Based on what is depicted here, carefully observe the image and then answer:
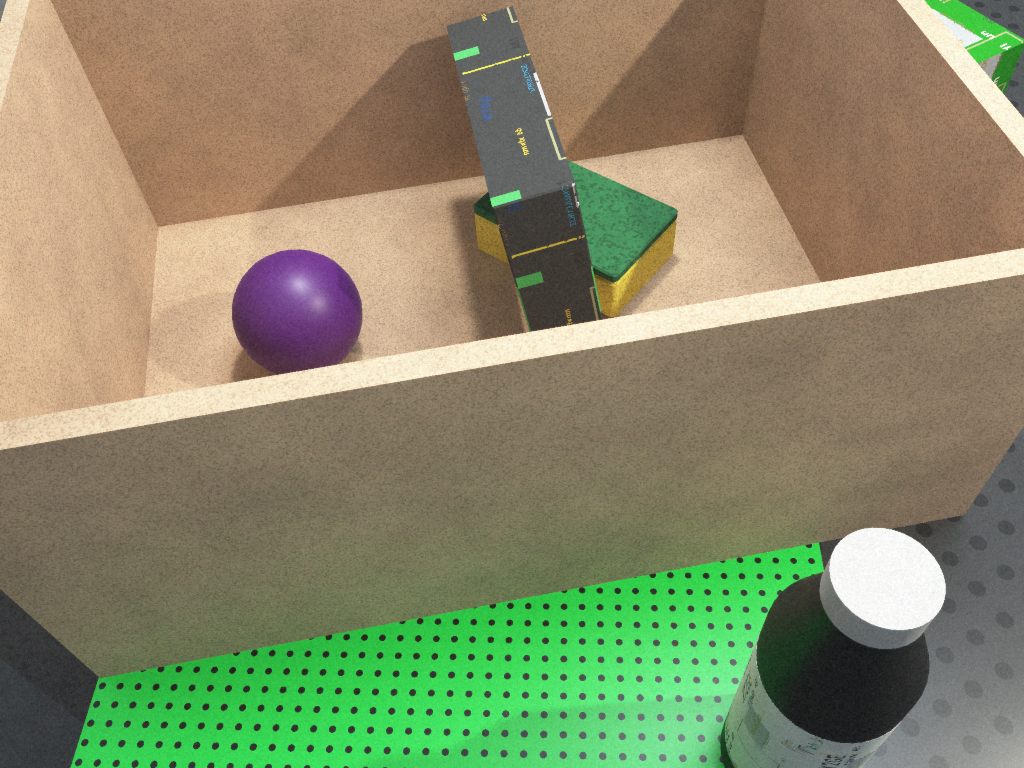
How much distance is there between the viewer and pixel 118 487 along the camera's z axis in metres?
0.304

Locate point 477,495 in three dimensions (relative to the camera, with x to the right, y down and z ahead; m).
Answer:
(-0.013, 0.041, 0.347)

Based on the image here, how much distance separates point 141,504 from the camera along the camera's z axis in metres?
0.314

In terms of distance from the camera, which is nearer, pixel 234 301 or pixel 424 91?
pixel 234 301

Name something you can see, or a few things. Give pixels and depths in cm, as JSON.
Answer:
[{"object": "box", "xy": [525, 172], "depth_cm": 40.7}]

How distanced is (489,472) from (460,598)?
100 millimetres

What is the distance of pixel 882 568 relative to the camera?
0.832ft

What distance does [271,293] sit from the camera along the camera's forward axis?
457 mm

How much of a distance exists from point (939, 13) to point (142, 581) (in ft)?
1.777

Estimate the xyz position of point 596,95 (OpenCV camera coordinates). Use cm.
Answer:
(5.1, -17.5, 56.6)

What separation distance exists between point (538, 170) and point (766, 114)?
224 millimetres

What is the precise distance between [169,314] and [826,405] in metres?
0.373

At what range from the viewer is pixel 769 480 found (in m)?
0.378

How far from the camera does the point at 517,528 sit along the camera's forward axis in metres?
0.372

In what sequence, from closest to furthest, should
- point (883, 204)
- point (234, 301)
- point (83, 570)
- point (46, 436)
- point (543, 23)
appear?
point (46, 436)
point (83, 570)
point (883, 204)
point (234, 301)
point (543, 23)

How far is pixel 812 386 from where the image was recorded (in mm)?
330

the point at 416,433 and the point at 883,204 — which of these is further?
the point at 883,204

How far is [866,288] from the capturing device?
300 mm
